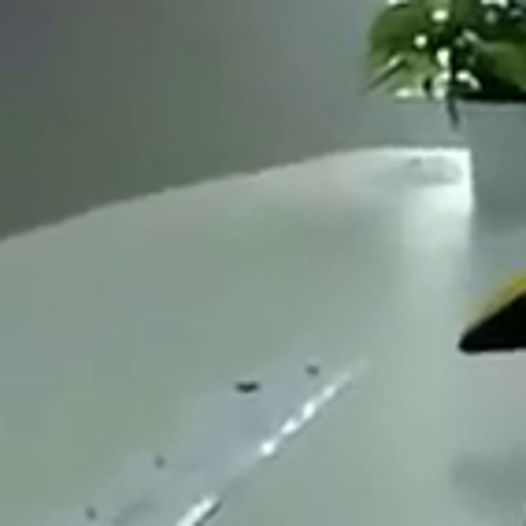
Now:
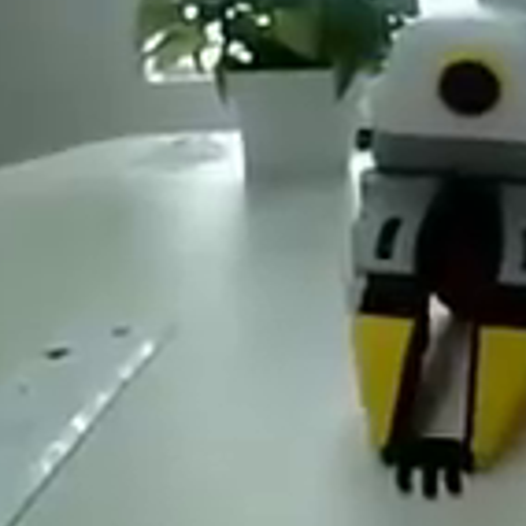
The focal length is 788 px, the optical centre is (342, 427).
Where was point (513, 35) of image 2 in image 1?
moved
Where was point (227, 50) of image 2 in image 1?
[456, 77]
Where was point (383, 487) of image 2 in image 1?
out of view
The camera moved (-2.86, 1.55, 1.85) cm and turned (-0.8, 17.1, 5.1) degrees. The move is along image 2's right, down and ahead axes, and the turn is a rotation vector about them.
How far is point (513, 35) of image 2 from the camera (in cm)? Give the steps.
In image 1: it moved, so can't triangulate
Depth ≈ 22.5 cm
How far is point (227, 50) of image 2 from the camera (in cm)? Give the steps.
In image 1: (456, 77)
Lens distortion: too large to triangulate
Depth ≈ 84.3 cm
